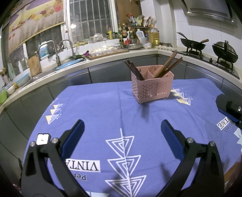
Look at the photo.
- How far into the scene is the spot at (90, 34), counting from the camera?
- 113.2 centimeters from the camera.
- depth from camera for the spot at (132, 77)
- Roughly 36.0 centimeters.
- Quick one: the spot at (73, 109) or the spot at (62, 132), which is farther out from the camera?
- Farther: the spot at (73, 109)
- distance the spot at (108, 117) and the blue cloth near (105, 109)
- Looks like 4.5 centimeters.
- the depth at the blue cloth near (105, 109)?
- Its depth is about 35.9 centimeters.
